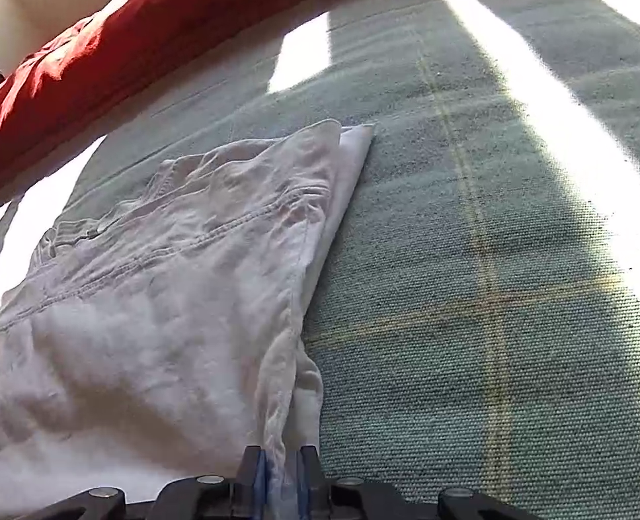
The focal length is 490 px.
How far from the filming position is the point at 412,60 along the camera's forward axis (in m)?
0.334

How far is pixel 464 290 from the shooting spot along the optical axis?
0.184 metres

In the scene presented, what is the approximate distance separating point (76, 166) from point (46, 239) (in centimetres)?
17.5

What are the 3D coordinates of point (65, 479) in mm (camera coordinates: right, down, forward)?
(-129, 108, 208)

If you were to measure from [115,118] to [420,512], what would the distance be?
67.9cm

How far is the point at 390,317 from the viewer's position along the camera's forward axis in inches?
7.50

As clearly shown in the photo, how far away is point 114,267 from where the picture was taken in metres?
0.310

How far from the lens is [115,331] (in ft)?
0.827

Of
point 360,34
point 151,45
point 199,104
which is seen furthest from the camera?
point 151,45

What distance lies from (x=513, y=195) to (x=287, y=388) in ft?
0.423

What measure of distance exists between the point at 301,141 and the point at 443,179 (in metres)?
0.094

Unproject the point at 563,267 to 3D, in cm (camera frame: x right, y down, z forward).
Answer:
(9.4, 0.0, 17.4)

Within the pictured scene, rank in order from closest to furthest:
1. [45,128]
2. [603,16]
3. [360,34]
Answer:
[603,16] → [360,34] → [45,128]

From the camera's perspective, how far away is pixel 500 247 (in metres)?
0.192

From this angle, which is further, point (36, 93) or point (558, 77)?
point (36, 93)

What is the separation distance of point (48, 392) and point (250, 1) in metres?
0.559

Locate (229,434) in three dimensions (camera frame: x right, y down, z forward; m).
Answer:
(-0.032, 0.062, 0.166)

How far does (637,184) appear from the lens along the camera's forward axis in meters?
0.184

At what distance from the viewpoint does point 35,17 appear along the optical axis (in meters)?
2.083

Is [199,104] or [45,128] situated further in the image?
[45,128]

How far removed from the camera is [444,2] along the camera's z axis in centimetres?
39.7

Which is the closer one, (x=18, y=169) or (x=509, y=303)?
(x=509, y=303)

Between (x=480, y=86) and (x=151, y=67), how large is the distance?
536mm
